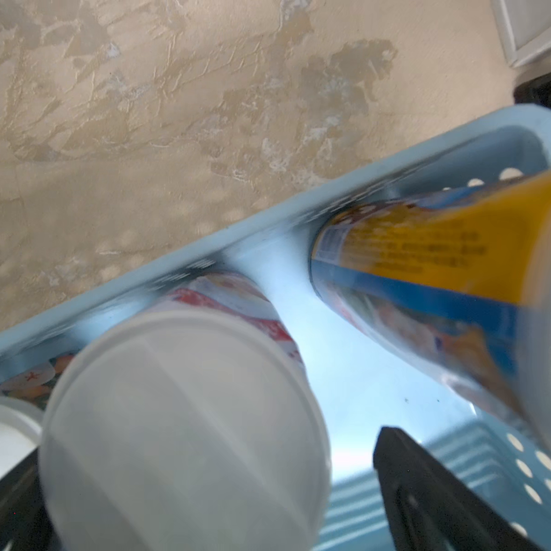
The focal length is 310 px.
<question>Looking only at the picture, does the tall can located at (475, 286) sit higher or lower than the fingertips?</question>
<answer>higher</answer>
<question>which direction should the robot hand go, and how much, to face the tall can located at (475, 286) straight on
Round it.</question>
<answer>right 5 centimetres; up 6 centimetres</answer>
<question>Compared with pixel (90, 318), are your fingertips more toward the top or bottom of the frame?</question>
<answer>bottom</answer>
